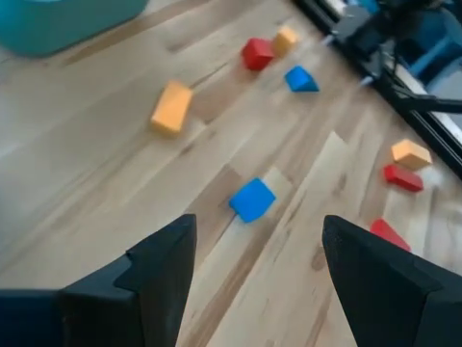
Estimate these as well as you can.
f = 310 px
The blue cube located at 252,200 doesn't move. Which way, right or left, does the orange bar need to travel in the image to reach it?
Right
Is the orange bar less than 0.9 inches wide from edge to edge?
No
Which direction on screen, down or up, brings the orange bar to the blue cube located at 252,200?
Down
